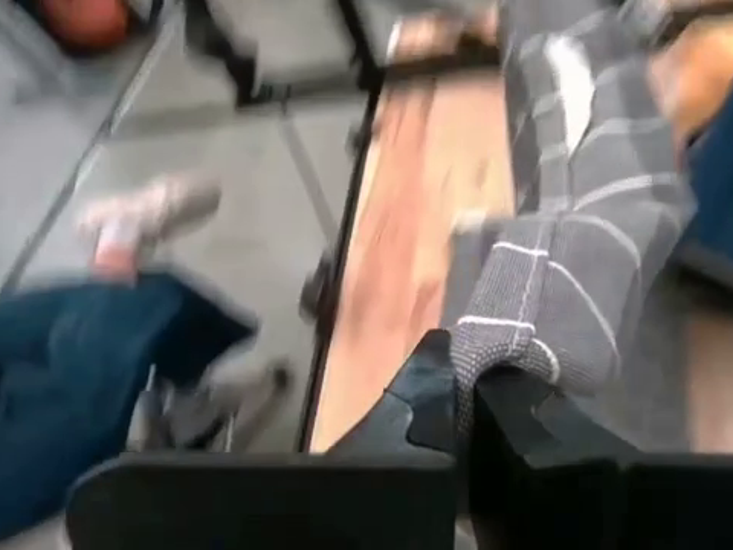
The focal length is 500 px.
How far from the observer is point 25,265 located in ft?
7.108

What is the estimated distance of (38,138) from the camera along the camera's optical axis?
8.942ft

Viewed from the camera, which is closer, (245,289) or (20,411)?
(20,411)

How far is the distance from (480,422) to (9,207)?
115.51 inches

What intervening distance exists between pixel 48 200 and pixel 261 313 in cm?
144.1

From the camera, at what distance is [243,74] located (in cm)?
87.5

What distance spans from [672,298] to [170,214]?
2.406 feet

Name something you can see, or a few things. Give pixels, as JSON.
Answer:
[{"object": "towel", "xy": [561, 262]}]

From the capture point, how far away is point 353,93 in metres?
0.869

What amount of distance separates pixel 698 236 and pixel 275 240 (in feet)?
4.746

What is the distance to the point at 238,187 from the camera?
78.19 inches

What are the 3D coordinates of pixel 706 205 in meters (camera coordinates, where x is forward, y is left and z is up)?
(0.464, -0.341, 0.070)

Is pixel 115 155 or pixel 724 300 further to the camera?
pixel 115 155

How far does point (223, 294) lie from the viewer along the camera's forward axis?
5.596ft

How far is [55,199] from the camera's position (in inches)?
92.95

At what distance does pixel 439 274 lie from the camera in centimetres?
62.0

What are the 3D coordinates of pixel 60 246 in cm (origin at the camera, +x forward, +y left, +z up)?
(215.6, 127.3, 11.8)

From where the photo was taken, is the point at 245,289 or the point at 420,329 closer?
the point at 420,329
